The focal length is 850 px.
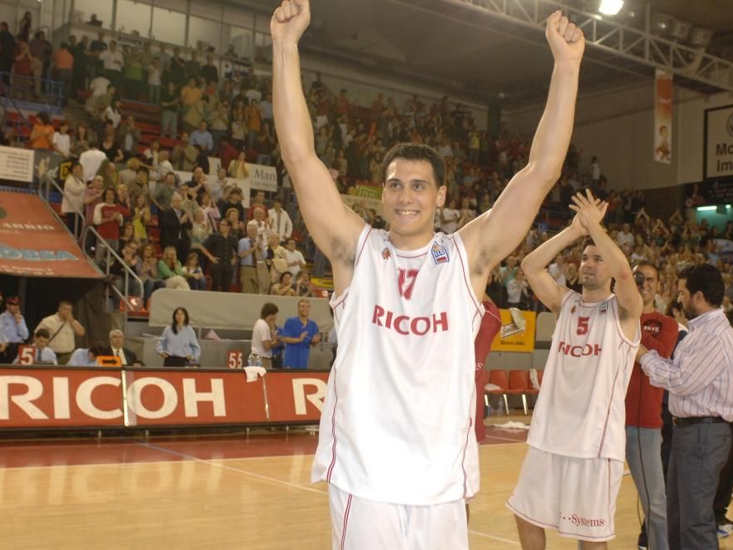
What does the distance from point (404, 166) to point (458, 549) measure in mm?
1400

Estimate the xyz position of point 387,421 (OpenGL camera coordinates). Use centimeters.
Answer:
(7, -51, -295)

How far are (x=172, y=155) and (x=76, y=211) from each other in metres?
4.11

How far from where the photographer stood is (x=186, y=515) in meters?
7.11

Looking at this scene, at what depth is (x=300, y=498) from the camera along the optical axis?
806 centimetres

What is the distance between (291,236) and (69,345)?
260 inches

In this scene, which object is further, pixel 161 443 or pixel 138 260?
pixel 138 260

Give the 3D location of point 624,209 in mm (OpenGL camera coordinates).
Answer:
(8878, 2269, -29333)

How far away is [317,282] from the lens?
19231mm

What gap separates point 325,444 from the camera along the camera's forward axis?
3068mm

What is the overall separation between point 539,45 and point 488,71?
4708 millimetres

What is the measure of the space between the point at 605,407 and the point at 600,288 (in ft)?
2.64

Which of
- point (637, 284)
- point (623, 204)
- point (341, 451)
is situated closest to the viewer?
point (341, 451)

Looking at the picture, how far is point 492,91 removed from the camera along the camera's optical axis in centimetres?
3292

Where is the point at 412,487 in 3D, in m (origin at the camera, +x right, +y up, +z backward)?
(0.16, -0.72, -2.89)

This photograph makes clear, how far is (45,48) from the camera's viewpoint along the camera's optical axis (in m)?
20.0

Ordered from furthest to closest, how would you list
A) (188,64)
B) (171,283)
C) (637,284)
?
(188,64), (171,283), (637,284)

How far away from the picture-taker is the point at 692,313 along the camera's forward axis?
554 cm

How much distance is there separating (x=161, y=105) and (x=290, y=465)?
13.8m

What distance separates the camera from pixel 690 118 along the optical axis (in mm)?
29994

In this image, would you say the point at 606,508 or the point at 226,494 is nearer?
the point at 606,508

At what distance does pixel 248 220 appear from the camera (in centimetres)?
1731

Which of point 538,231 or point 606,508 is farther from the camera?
point 538,231
